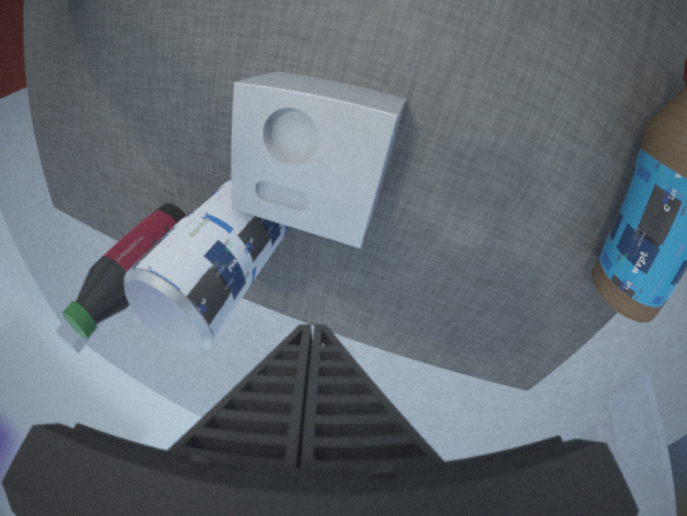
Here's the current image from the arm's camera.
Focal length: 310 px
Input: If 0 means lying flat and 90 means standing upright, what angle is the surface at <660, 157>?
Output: About 75°
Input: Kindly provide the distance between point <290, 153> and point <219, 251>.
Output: About 7 centimetres
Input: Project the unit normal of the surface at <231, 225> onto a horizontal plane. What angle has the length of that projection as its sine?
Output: About 90°
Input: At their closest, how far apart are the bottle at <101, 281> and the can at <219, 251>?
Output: About 5 centimetres
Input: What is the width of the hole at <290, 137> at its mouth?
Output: About 3 centimetres
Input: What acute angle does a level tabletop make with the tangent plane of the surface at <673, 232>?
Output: About 29°
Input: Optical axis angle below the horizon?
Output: About 49°
